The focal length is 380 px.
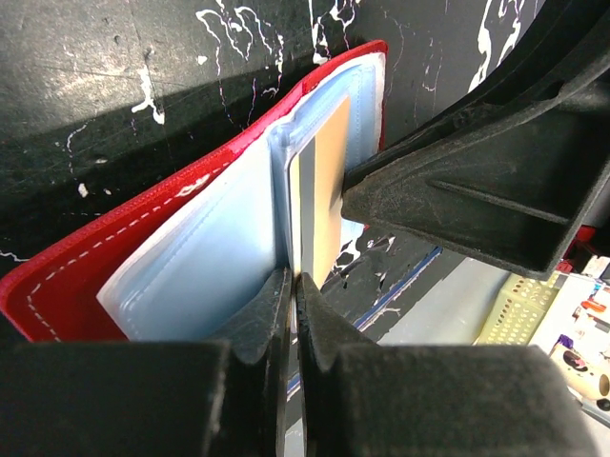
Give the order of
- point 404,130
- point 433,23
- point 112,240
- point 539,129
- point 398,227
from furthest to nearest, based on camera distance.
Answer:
1. point 404,130
2. point 433,23
3. point 398,227
4. point 539,129
5. point 112,240

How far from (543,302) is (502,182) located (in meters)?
0.66

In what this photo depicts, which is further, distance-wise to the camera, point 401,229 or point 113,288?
point 401,229

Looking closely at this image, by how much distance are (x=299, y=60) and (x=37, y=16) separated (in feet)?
0.27

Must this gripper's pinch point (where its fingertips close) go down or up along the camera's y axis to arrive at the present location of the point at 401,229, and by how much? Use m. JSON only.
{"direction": "up", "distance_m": 0.019}

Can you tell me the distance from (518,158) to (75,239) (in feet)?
0.47

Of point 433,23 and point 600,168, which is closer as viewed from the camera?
point 600,168

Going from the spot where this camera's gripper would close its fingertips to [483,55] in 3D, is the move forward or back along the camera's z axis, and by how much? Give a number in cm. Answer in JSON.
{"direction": "forward", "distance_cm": 8.8}

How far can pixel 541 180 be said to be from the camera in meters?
0.13

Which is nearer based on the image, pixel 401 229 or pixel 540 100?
pixel 540 100

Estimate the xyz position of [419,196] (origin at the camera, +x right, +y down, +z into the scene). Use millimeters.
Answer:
(47, -13, 145)

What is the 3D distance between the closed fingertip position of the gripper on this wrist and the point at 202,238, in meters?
0.04

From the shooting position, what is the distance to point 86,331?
0.10 meters

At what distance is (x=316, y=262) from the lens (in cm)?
17.3

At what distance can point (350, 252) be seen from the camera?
0.758 feet

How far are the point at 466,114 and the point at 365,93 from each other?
42 mm

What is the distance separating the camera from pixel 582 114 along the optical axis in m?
0.12

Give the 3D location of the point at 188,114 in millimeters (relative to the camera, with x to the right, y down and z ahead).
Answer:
(-34, -36, 115)

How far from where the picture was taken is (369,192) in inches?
5.77

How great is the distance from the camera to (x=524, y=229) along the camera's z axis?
0.14 meters

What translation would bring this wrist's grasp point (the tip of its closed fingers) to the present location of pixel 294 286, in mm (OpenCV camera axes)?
(1, 2, -4)

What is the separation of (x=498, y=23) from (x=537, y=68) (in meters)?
0.12

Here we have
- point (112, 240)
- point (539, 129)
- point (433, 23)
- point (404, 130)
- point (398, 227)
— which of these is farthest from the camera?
point (404, 130)

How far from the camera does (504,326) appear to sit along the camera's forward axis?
729 mm

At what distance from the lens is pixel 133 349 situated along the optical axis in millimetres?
34

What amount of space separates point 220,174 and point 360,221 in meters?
0.06

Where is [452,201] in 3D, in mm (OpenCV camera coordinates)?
(60, -12, 144)
